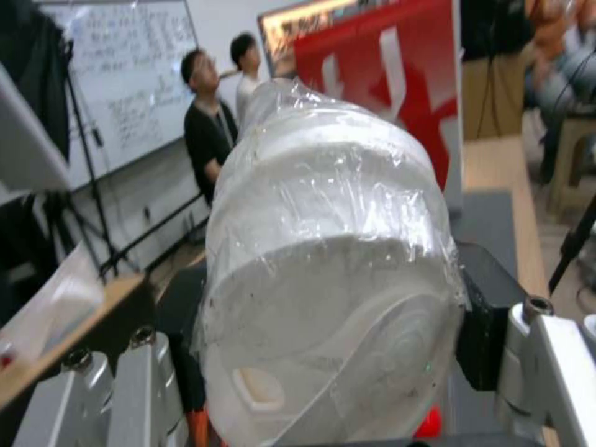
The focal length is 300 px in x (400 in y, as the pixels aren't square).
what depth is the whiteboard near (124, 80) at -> about 232.1 cm
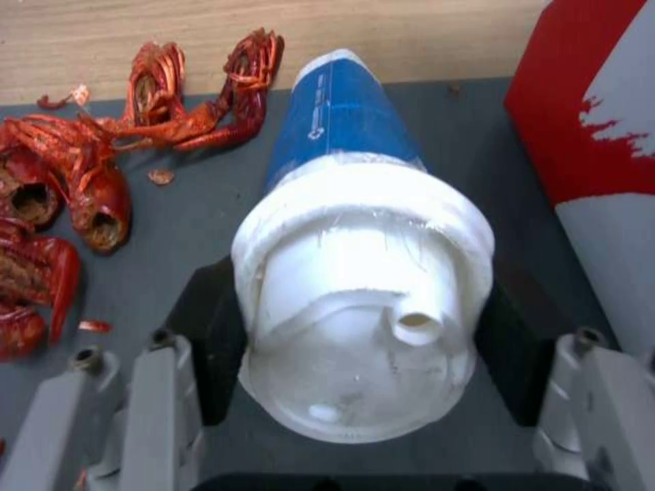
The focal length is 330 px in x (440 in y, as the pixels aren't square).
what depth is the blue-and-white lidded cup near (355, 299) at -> about 8.6 cm
